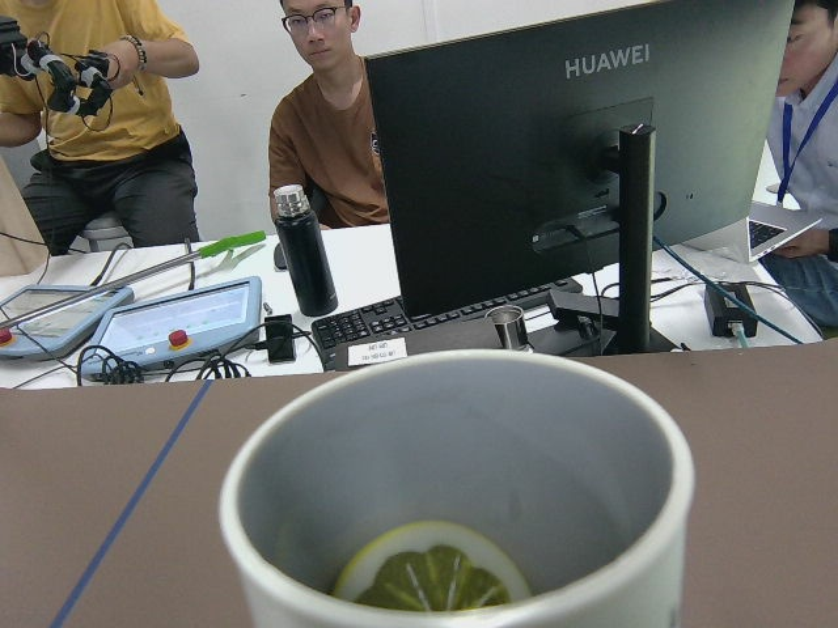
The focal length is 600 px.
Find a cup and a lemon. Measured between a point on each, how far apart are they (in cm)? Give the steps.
Cup: at (540, 452), depth ≈ 15.8 cm
Lemon: at (423, 565), depth ≈ 15.8 cm
Offset across the image ≈ 4.3 cm
Depth offset = 15.8 - 15.8 = 0.0 cm
Total distance = √(offset across the image² + depth offset²) = √(4.3² + 0.0²) = 4.3 cm
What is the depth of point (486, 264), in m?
0.758
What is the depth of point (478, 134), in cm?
66.5
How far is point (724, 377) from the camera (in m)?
0.641
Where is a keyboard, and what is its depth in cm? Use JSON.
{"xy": [385, 317], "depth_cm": 101.0}
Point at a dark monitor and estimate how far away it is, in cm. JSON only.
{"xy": [499, 123], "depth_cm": 66.6}
